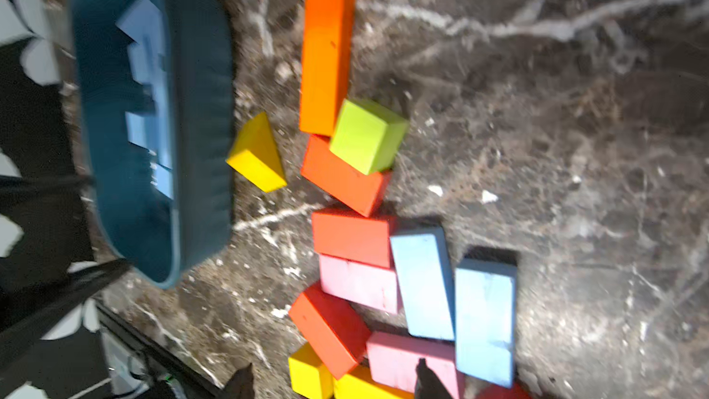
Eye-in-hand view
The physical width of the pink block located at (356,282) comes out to 1.1 inches.
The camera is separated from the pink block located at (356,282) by 8.7 inches.
